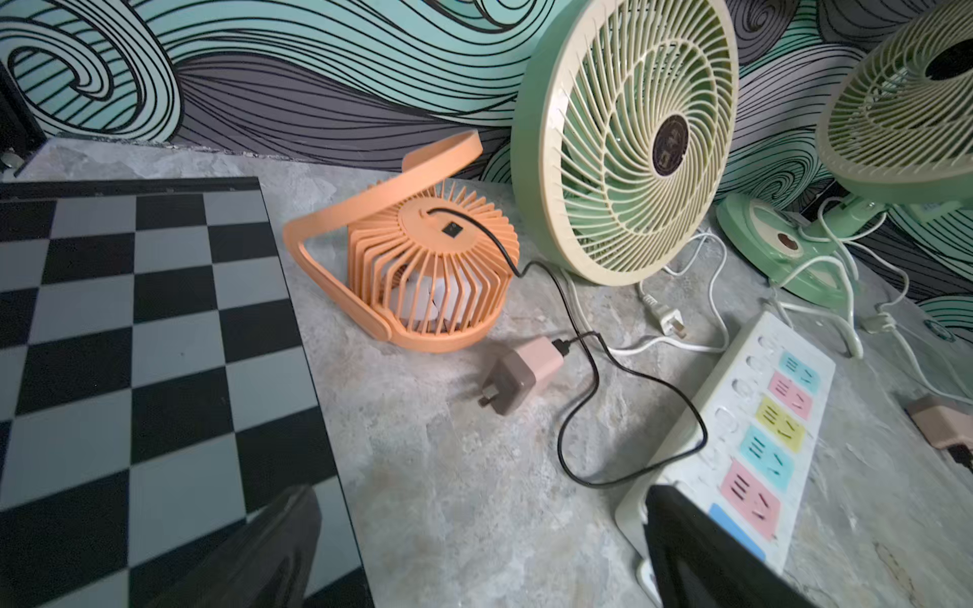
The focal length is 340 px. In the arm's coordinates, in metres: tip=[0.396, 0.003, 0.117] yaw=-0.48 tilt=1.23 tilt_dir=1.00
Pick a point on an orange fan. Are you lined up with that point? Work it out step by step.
Orange fan: pixel (423, 294)
Where the gripper would land, going straight down: (430, 568)
Error right in the picture ≈ -0.023 m
Error up in the picture ≈ 0.131 m
Picture right, in the arm's axes = (cos(yaw), sin(yaw)) = (cos(-0.48), sin(-0.48)) = (0.887, -0.462)
Picture up, in the arm's axes = (-sin(yaw), cos(yaw)) = (0.462, 0.887)
Move = error right × picture right + error up × picture up = -0.023 × (0.887, -0.462) + 0.131 × (0.462, 0.887) = (0.040, 0.127) m
Goal = tip + move = (0.396, 0.003) + (0.040, 0.127) = (0.436, 0.130) m
Length of the move = √(0.040² + 0.127²) = 0.133 m
Lined up (within 0.02 m)? 0.133 ≥ 0.02, so no
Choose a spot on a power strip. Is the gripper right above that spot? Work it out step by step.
Power strip: pixel (761, 397)
Where the gripper would land, going straight down: (430, 568)
Error right in the picture ≈ 0.252 m
Error up in the picture ≈ 0.109 m
Picture right, in the arm's axes = (cos(yaw), sin(yaw)) = (cos(-0.48), sin(-0.48)) = (0.887, -0.462)
Picture up, in the arm's axes = (-sin(yaw), cos(yaw)) = (0.462, 0.887)
Move = error right × picture right + error up × picture up = 0.252 × (0.887, -0.462) + 0.109 × (0.462, 0.887) = (0.274, -0.020) m
Goal = tip + move = (0.396, 0.003) + (0.274, -0.020) = (0.670, -0.017) m
Length of the move = √(0.274² + (-0.020)²) = 0.275 m
Lined up (within 0.02 m)? 0.275 ≥ 0.02, so no
